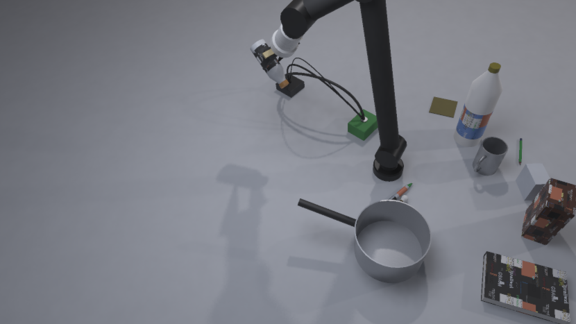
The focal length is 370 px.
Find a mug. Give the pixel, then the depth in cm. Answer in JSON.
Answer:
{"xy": [488, 159], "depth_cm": 114.5}

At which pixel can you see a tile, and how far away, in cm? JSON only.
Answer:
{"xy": [443, 107], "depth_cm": 140.0}

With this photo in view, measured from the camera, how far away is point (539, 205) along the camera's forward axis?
3.229 feet

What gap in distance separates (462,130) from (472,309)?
57.4 cm

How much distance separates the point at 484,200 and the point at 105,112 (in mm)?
1493

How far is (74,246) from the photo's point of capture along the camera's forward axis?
1.205 metres

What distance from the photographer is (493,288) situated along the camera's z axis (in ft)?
3.134

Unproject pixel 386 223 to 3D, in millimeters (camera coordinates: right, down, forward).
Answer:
(298, 188, 1130)

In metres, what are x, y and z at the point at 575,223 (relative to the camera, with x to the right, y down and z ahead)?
(0.833, 0.179, 1.068)

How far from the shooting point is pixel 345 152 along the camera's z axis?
1322 millimetres

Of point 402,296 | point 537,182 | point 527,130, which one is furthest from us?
point 527,130

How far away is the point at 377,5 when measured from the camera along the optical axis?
81.5cm

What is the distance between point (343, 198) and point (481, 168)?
450 mm

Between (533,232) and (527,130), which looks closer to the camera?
(533,232)

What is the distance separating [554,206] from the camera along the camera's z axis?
0.925 metres

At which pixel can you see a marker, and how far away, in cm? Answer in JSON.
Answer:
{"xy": [401, 192], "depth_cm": 117.8}

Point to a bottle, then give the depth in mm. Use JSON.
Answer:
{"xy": [273, 67], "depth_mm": 1151}

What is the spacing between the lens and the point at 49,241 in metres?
1.229

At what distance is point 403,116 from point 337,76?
0.348m

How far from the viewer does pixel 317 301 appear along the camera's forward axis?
1.015 metres

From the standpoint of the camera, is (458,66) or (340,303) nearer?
(340,303)
